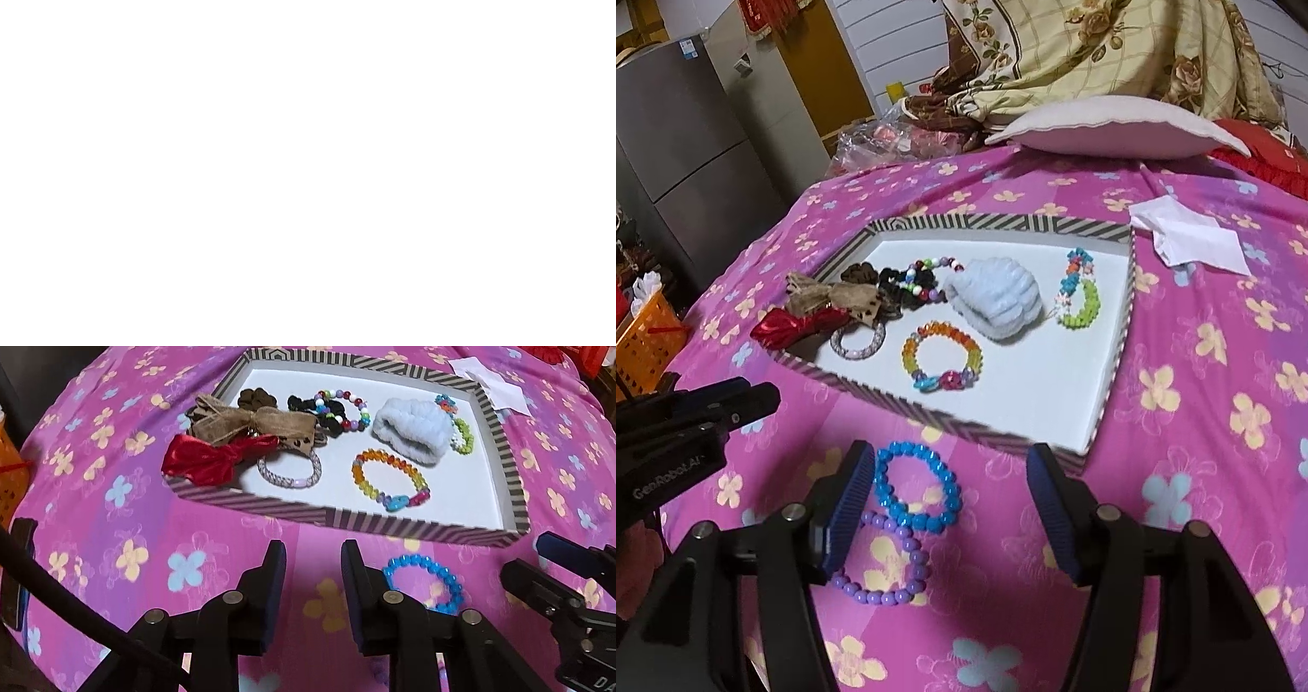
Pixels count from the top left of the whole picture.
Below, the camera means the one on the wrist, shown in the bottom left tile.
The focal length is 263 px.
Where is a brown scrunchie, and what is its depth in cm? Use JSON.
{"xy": [257, 399], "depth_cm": 27.4}
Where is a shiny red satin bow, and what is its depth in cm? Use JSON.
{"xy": [212, 459], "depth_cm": 20.7}
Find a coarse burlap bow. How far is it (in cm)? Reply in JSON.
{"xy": [251, 422], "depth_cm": 23.6}
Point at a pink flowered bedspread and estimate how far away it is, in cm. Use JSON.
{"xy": [152, 374], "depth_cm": 37.2}
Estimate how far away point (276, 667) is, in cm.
15.1
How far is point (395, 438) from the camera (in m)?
0.253
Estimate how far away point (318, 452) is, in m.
0.260
